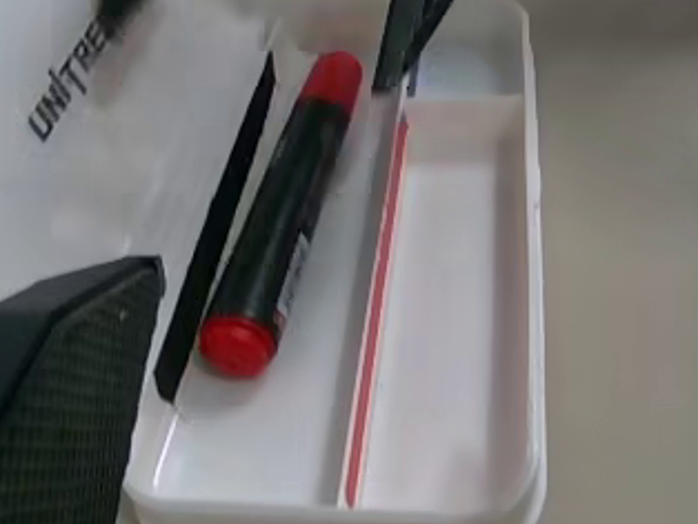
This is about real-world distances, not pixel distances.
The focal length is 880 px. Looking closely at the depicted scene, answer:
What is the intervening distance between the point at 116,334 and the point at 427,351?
126 millimetres

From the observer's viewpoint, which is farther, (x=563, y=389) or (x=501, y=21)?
(x=501, y=21)

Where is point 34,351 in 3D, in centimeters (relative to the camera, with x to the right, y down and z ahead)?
(-2.6, 0.7, 7.4)

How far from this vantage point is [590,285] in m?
0.222

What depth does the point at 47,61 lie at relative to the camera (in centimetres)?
21.3

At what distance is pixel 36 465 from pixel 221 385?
0.140 meters

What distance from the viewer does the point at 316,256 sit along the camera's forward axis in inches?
9.36

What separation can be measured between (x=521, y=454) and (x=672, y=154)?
0.115 metres

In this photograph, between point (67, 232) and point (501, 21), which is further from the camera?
point (501, 21)

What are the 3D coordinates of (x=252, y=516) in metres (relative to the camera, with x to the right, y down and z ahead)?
(-0.018, 0.048, 0.168)

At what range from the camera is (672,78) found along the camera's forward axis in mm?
278

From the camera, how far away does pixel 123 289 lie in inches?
3.71

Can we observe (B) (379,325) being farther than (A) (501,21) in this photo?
No

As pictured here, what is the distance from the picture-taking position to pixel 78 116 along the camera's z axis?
217mm

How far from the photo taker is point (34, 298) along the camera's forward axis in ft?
0.279

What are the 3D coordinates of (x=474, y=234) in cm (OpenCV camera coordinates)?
(3.3, -0.8, 23.2)

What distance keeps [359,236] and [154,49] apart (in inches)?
3.12

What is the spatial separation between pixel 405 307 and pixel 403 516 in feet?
0.221

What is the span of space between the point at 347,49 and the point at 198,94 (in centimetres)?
6.0

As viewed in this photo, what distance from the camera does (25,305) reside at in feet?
0.269

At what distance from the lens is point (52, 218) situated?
19.8cm
